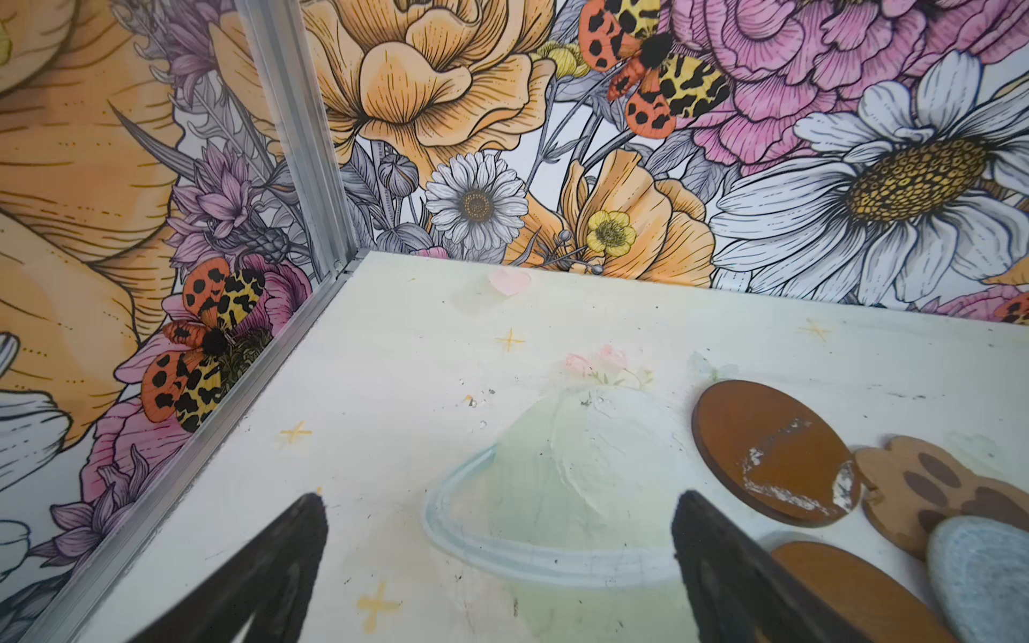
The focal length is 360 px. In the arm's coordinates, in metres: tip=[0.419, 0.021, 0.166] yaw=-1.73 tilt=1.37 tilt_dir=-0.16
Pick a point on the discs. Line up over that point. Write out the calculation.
Discs: pixel (768, 450)
Going straight down, the gripper lands: below the picture
Offset right in the picture ≈ 0.206 m
Offset up in the picture ≈ 0.107 m
Picture right, in the arm's axes = (cos(yaw), sin(yaw)) = (cos(-1.73), sin(-1.73)) = (-0.159, -0.987)
Picture up, in the arm's axes = (-sin(yaw), cos(yaw)) = (0.987, -0.159)
Move = offset right × picture right + offset up × picture up = 0.206 × (-0.159, -0.987) + 0.107 × (0.987, -0.159) = (0.073, -0.220) m
Target = tip + move = (0.419, 0.021) + (0.073, -0.220) = (0.492, -0.199) m
Distance to move = √(0.073² + (-0.220)²) = 0.232 m
Lined up to begin with (within 0.02 m)? 0.232 ≥ 0.02, so no
